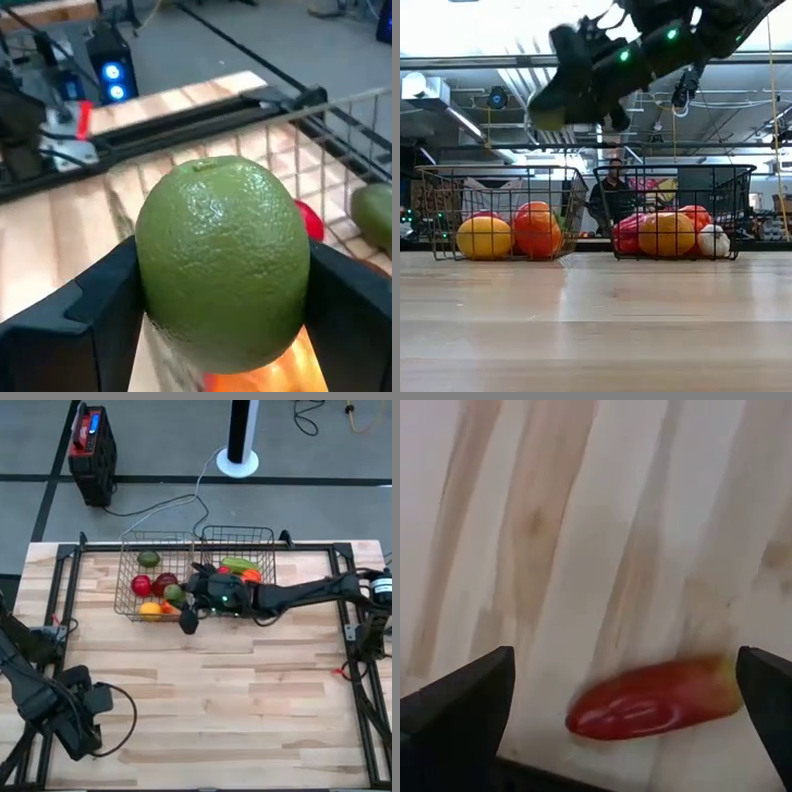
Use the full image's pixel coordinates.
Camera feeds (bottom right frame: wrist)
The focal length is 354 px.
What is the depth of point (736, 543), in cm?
23.4
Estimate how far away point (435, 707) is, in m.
0.067
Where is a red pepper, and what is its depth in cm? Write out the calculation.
Pixel: (654, 708)
Edge pixels: (642, 667), (659, 733)
Span in pixels = √((659 - 642)² + (733 - 667)²) = 68 px
True span ≈ 4.4 cm
Depth = focal length · true span / span in pixels = 354 · 4.4 / 68 = 22.9 cm
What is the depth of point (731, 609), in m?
0.242
